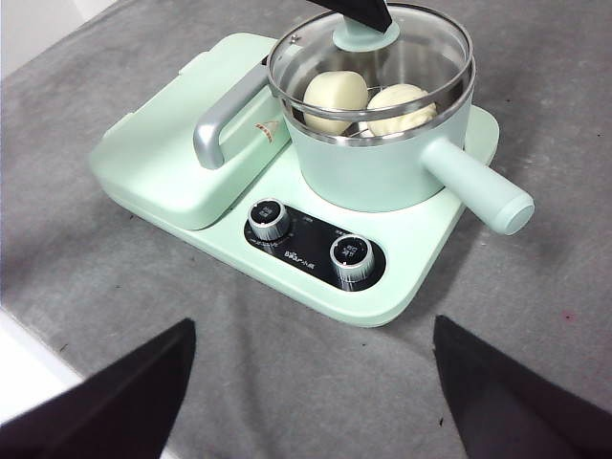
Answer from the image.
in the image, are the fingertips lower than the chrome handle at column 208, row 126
Yes.

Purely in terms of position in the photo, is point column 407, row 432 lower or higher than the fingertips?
Point column 407, row 432 is lower in the photo.

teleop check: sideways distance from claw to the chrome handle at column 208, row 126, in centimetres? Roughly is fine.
9 centimetres left to line up with the chrome handle at column 208, row 126.

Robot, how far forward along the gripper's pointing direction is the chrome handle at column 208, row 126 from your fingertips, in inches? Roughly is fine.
Looks like 11 inches.

